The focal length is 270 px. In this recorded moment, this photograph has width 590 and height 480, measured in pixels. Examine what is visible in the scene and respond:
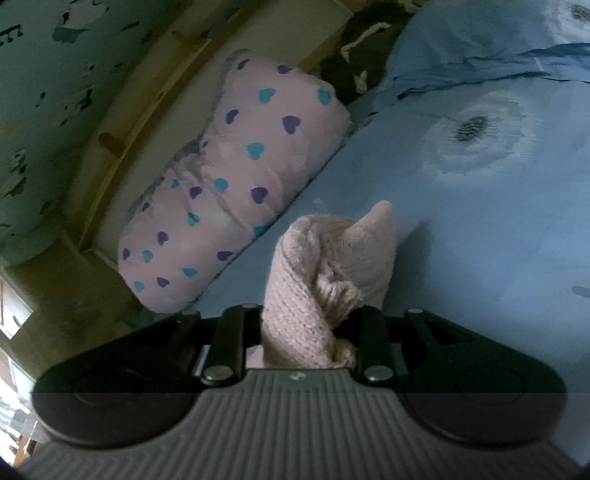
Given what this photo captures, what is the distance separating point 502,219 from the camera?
0.18m

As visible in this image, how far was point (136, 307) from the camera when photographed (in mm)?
1327

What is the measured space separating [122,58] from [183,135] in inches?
19.32

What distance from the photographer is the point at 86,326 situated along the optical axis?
0.94 metres

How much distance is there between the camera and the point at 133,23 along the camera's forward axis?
23.42 inches

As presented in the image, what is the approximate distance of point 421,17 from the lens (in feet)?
1.45

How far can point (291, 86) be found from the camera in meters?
0.57

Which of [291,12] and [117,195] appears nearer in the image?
[291,12]

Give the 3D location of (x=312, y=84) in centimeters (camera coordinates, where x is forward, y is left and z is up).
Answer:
(57.3, -2.9, 33.6)

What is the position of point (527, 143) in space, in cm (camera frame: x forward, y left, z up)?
(18.6, -21.9, 8.3)

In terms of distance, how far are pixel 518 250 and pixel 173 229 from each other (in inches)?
28.91

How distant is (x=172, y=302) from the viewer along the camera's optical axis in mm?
786

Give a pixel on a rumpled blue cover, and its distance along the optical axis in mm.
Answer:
(479, 55), 296 mm

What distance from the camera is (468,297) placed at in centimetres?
16.7

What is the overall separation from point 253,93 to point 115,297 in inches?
51.66

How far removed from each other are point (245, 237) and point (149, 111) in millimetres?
803

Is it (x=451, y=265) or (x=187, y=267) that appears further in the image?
(x=187, y=267)

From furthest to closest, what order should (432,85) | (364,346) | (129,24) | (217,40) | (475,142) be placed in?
(217,40) → (129,24) → (432,85) → (475,142) → (364,346)
